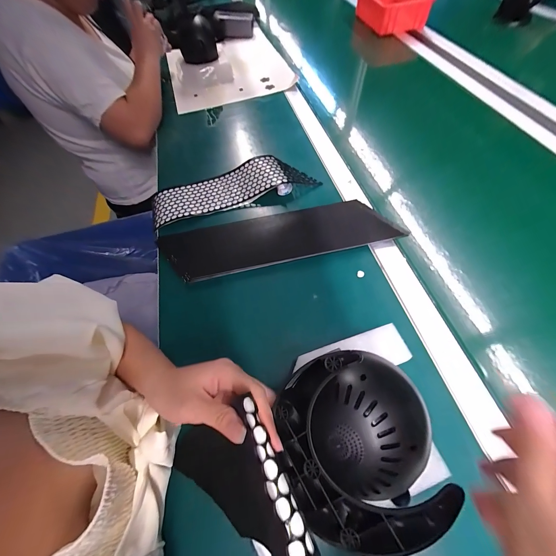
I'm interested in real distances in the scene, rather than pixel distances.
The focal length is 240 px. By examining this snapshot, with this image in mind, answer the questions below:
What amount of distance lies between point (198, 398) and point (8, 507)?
13.6cm

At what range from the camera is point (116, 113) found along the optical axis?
1.692 ft

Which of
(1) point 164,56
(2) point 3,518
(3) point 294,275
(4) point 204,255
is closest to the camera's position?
(2) point 3,518

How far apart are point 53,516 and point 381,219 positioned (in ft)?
1.645

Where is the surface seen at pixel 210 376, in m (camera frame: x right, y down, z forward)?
(-0.056, 0.082, 0.203)

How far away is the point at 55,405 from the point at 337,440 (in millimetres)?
224

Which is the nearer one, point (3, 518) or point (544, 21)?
point (3, 518)

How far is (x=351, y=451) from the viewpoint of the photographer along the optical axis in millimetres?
177

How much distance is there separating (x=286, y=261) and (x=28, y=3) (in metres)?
0.711

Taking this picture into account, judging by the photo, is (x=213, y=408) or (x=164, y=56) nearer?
(x=213, y=408)

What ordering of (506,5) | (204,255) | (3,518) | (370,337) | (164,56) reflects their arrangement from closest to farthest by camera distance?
(3,518), (370,337), (204,255), (164,56), (506,5)

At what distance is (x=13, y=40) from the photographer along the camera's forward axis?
0.482 m

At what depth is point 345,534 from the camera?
155 millimetres

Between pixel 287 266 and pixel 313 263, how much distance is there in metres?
0.042

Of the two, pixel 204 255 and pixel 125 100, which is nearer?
pixel 204 255

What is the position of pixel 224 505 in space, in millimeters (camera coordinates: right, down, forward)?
(-54, 230, 247)

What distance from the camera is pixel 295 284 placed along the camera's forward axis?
0.386 meters

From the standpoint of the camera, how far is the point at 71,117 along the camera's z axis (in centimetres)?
59.1

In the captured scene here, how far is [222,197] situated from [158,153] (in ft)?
1.209

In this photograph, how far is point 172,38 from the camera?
677 mm

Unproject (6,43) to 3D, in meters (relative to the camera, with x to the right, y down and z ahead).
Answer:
(-0.548, -0.473, 0.495)

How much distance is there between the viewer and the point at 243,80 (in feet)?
2.281

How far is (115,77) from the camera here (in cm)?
57.0
